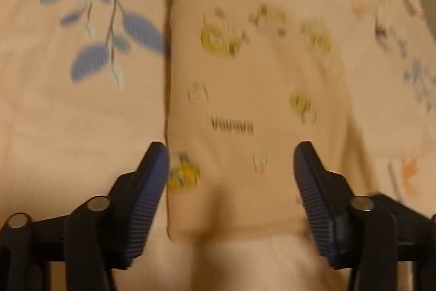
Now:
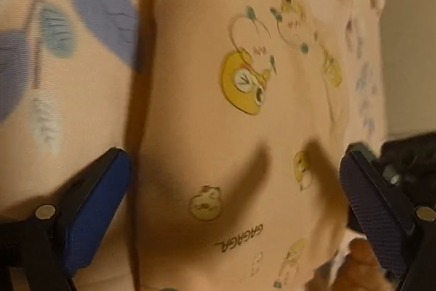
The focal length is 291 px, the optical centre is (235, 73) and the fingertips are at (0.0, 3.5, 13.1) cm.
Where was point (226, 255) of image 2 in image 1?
[220, 136]
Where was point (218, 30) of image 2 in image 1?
[197, 26]
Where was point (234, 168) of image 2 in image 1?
[213, 79]
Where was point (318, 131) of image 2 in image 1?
[308, 84]
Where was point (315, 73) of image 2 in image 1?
[300, 49]
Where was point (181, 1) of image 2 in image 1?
[177, 17]
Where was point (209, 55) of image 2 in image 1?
[194, 33]
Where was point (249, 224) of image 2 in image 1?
[236, 117]
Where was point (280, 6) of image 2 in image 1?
[257, 14]
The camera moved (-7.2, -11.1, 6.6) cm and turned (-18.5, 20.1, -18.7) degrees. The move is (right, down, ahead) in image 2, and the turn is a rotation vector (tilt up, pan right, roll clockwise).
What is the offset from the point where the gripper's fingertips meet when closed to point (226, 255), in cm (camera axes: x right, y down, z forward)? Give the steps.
Match in image 1: (220, 136)
Lens distortion: too large to triangulate
Estimated depth ≈ 11.5 cm
Right of the camera ≈ -0.5 cm
Down from the camera ≈ 8.4 cm
From the fingertips = (right, down, depth) - fingertips = (-0.5, 8.4, 11.5) - (0.0, 3.5, 13.1) = (-0.5, 4.9, -1.6) cm
Is that point where the fingertips would close? no
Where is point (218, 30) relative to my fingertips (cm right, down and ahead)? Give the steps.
Match in image 1: (197, 26)
Lens distortion: small
Corrected for the turn = (197, 26) rotated by (18.5, -20.1, 18.7) degrees = (112, -123)
Shift in y = -123 - 30 = -153 px
Pixels from centre = -123 - 73 = -196 px
Depth = (focal length × move down - pixels from centre × move ahead) / shift = (291 × (-11.1) - (-196) × 6.6) / (-153) = (-3230.1 - (-1293.6)) / (-153) = -1936.5 / (-153) = 12.7 cm
Right of the camera = (x - centre x) × depth / focal length = (218 - 235) × 12.7 / 291 = -0.7 cm
Down from the camera = (y - centre y) × depth / focal length = (30 - 73) × 12.7 / 291 = -1.9 cm
From the fingertips = (right, down, depth) - fingertips = (-0.7, -1.9, 12.7) - (0.0, 3.5, 13.1) = (-0.7, -5.4, -0.4) cm
Is that point where the fingertips would close? no
